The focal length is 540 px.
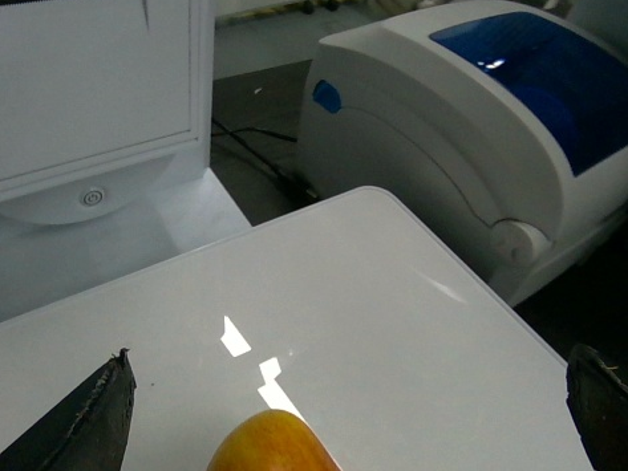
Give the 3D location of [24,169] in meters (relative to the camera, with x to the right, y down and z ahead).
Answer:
(-0.140, -0.032, 0.255)

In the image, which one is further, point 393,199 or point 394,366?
point 393,199

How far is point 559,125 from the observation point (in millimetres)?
308

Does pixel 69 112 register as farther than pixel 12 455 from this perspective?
Yes

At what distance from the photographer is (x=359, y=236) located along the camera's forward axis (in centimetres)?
32.4

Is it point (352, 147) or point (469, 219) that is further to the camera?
point (352, 147)

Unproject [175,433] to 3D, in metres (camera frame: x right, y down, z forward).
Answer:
(-0.059, 0.085, 0.224)

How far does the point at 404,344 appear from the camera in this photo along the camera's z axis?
11.03 inches

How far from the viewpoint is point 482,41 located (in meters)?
0.350

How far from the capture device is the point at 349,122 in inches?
14.65

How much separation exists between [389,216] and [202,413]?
0.562ft

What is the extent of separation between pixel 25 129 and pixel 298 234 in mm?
152

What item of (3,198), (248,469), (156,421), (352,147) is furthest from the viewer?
(352,147)

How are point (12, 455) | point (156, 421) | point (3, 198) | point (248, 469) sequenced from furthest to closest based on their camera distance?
point (3, 198)
point (156, 421)
point (248, 469)
point (12, 455)

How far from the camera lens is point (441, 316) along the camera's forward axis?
296 mm

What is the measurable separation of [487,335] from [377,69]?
175 millimetres

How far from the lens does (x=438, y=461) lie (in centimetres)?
24.0

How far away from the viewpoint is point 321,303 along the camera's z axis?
0.288 m

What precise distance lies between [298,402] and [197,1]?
249 millimetres

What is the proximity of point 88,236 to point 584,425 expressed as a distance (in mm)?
341

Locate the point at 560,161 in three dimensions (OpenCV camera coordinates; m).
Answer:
(0.136, -0.041, 0.297)

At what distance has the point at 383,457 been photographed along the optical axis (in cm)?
23.6

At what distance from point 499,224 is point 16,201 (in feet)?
0.880
